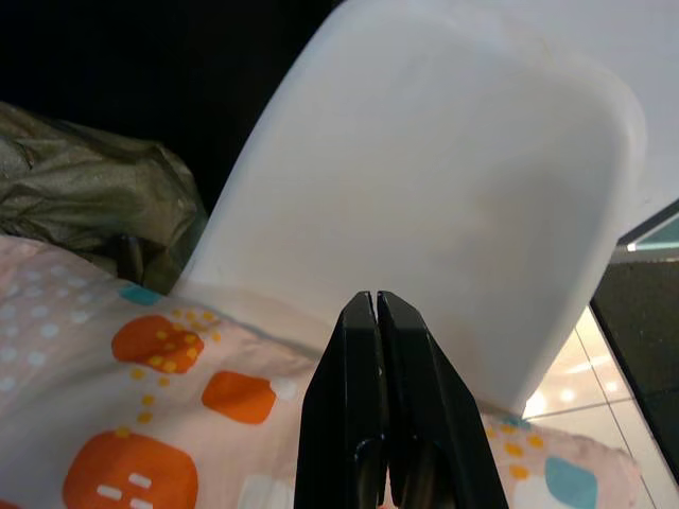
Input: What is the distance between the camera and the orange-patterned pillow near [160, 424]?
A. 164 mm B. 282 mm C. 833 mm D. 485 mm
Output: B
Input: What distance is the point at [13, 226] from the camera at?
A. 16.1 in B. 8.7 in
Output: A
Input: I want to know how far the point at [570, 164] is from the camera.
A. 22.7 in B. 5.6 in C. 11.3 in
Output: C
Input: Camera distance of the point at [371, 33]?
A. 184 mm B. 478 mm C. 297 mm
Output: C
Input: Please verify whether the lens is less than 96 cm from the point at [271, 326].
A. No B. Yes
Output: B
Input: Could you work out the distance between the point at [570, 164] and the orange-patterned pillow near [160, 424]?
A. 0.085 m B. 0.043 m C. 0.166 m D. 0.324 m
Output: D
